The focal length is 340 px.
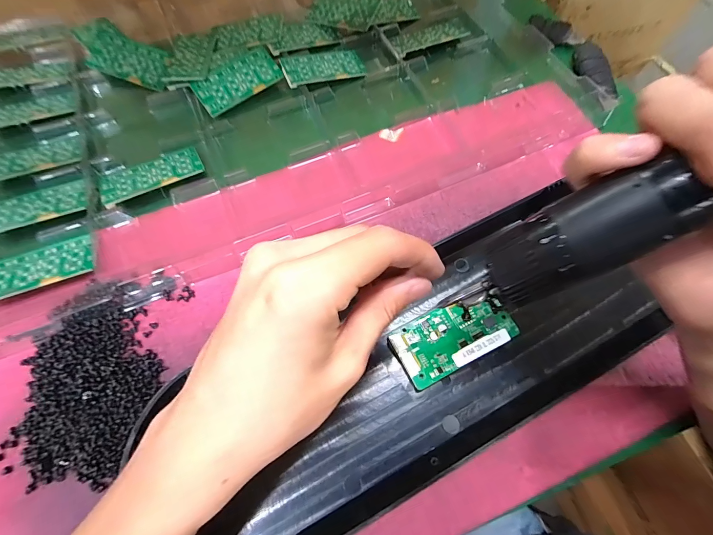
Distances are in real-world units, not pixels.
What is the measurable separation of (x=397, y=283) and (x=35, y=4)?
3.096ft

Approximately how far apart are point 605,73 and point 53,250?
0.584m

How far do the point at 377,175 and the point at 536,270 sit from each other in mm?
227

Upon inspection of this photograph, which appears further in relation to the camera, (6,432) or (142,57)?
(142,57)

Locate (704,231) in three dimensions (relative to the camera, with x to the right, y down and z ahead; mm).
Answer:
(147, -15, 144)

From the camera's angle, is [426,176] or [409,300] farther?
[426,176]

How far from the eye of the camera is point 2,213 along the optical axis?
1.023 feet

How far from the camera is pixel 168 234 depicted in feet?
1.047

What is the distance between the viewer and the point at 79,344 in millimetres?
267

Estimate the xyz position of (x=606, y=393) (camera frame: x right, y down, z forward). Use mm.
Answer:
(193, 98, 263)

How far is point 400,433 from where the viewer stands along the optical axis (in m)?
0.248

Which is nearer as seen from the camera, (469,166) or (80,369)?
(80,369)

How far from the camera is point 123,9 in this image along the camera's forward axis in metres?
0.708

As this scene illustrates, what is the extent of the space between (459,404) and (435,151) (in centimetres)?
24.4

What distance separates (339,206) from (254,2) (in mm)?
737

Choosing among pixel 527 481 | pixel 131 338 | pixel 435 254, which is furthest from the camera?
pixel 131 338

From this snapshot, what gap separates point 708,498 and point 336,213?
2.206ft

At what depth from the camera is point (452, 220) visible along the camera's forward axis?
321 mm

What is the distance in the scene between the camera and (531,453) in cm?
24.8

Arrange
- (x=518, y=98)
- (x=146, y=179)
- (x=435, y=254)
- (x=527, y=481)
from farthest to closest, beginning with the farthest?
(x=518, y=98) → (x=146, y=179) → (x=527, y=481) → (x=435, y=254)

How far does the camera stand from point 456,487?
23.6 centimetres

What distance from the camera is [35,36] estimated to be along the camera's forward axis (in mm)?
417

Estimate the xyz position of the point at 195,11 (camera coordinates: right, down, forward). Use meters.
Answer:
(-0.353, -0.562, 0.747)
